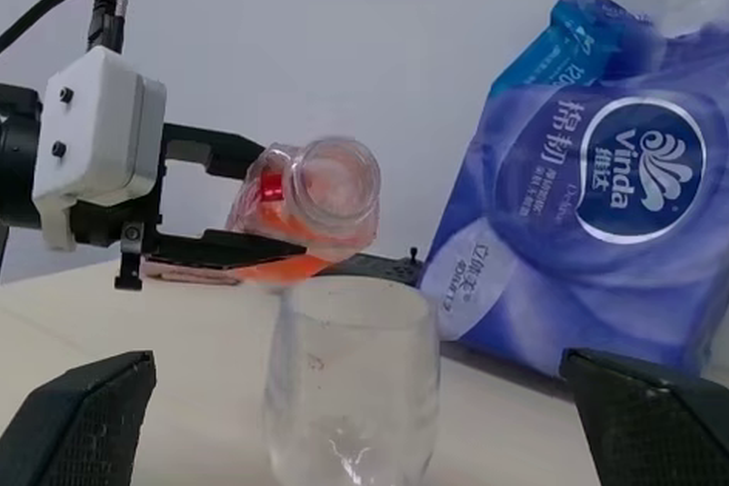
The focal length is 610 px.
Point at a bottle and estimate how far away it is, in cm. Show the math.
Pixel: (311, 196)
Edge pixels: (232, 210), (377, 210)
Size in pixels = 377 - 232 = 145 px
Actual size ≈ 7.3 cm
Depth = focal length × actual size / size in pixels = 610 × 7.3 / 145 = 30.7 cm
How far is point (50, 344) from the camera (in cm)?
60.1
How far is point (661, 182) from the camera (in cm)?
50.6
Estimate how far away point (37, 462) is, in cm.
6.5
